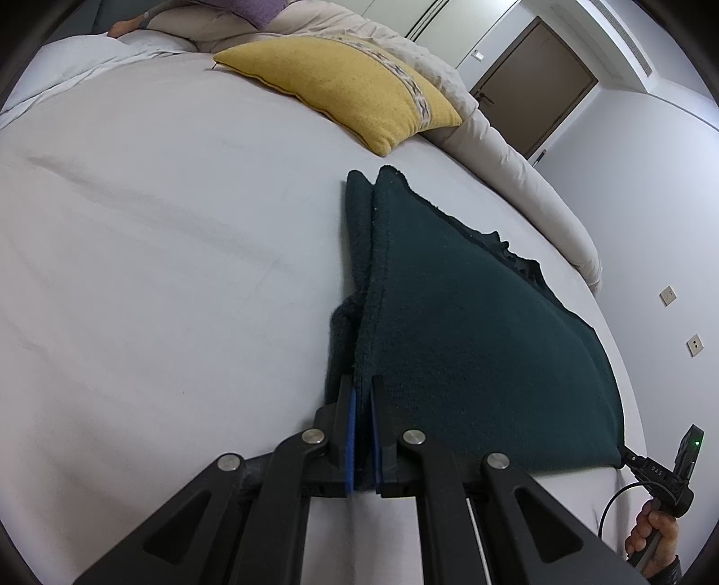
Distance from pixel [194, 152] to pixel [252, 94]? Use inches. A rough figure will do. roughly 10 in
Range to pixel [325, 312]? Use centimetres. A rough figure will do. I'd say 14 cm.
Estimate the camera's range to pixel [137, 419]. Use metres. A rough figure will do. I'd say 0.07 m.
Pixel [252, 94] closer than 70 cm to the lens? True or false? true
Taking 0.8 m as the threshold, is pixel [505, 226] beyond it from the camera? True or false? false
